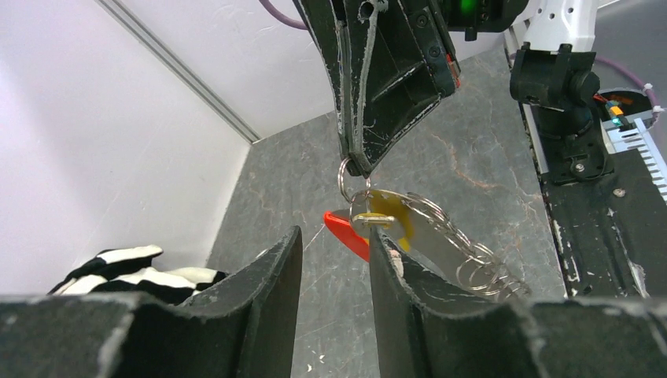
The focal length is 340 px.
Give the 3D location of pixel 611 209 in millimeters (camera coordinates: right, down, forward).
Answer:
(330, 24, 407)

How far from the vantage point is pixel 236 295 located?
3.05 inches

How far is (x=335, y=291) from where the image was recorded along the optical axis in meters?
0.559

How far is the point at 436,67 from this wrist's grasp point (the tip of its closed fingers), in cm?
11.4

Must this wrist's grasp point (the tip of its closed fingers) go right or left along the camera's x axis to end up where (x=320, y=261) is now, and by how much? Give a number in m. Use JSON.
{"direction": "left", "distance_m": 0.031}

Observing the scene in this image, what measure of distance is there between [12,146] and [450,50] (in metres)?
0.726

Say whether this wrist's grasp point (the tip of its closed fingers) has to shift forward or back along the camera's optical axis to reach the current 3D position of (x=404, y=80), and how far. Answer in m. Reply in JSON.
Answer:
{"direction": "forward", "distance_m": 0.047}

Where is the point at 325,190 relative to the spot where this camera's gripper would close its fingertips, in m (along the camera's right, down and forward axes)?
(-0.027, -0.017, 0.569)

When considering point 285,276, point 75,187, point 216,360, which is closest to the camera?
point 216,360

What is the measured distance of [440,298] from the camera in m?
0.074

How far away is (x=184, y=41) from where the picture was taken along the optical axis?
82.2 centimetres

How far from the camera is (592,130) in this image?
0.464m

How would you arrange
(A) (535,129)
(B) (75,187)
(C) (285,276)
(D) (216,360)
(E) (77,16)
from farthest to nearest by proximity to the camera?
(E) (77,16) → (B) (75,187) → (A) (535,129) → (C) (285,276) → (D) (216,360)

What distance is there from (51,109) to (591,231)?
894 mm

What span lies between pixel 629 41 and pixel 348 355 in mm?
643

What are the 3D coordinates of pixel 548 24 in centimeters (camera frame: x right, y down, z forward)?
(24.3, -19.1, 39.0)

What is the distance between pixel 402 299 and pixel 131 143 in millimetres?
825

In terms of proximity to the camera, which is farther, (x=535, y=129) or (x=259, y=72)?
(x=259, y=72)

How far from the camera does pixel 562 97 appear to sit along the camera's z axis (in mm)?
404

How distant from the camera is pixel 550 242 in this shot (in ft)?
1.400

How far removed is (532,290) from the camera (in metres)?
0.407

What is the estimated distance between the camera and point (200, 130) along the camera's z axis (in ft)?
2.971

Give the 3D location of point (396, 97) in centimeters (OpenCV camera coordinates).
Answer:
(3.1, -5.1, 18.7)

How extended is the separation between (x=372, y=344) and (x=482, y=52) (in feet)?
1.969

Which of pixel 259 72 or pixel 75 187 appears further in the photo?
pixel 259 72

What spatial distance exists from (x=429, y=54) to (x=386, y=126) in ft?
0.177

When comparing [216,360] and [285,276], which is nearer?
[216,360]
